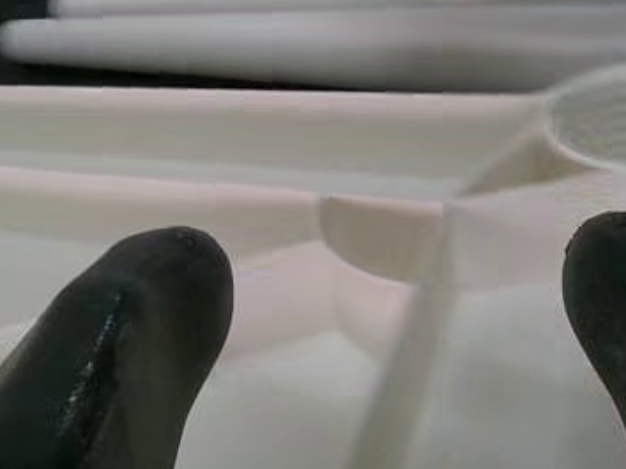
[INFO] point [534, 153] vs point [68, 338] nearer: point [68, 338]
[INFO] point [448, 105] vs point [564, 190] nearer: point [564, 190]
[INFO] point [464, 264] vs point [41, 335] nearer: point [41, 335]
[INFO] distance from camera to point [216, 315]: 10.0 centimeters
